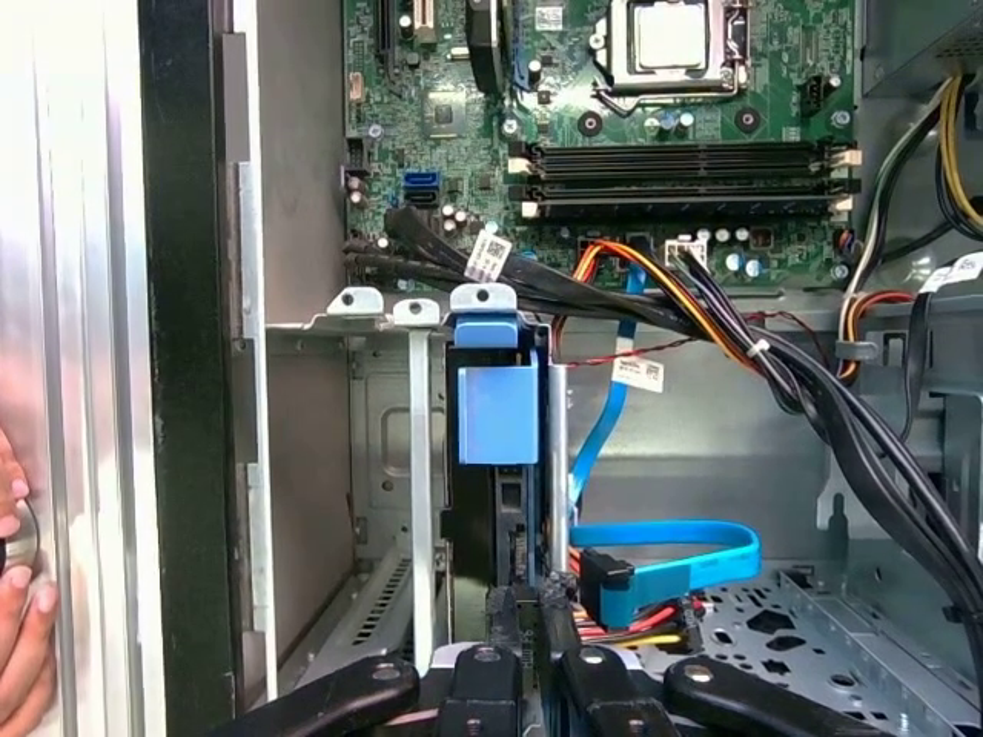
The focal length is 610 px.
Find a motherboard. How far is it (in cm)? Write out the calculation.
Location: (661, 126)
Edges: (347, 144), (853, 144)
Span in the image = 853 - 347 = 506 px
Physical span ≈ 23.9 cm
Depth = focal length × physical span / span in the image = 610 × 23.9 / 506 = 28.8 cm
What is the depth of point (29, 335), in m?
0.334
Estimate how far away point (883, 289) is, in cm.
29.6
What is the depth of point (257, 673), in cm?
16.0
